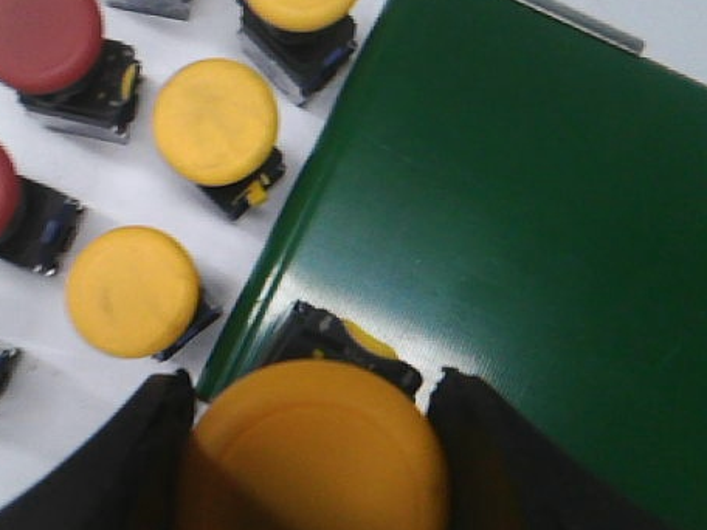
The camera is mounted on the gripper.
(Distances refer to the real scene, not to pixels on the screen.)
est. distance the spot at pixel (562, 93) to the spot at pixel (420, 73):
44 mm
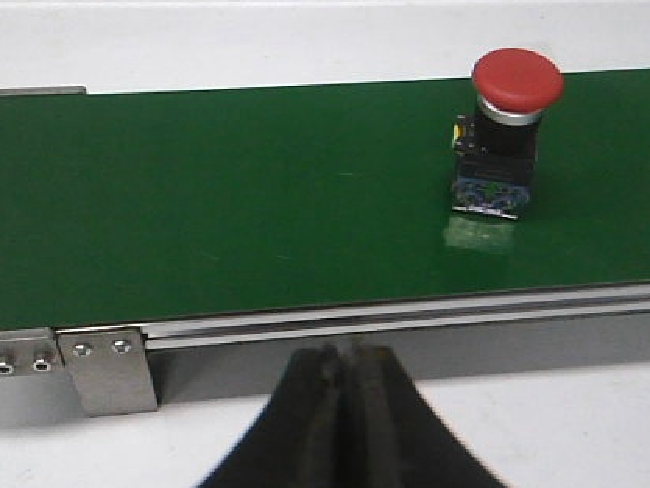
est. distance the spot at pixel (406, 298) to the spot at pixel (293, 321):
50 mm
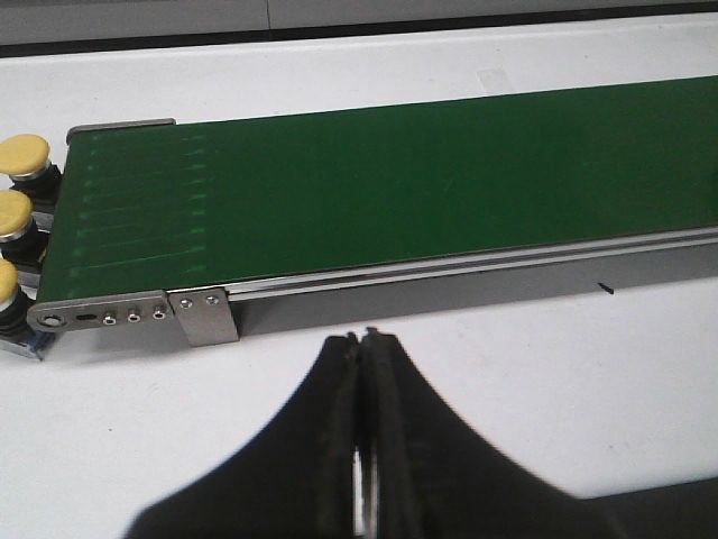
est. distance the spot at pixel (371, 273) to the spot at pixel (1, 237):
239 mm
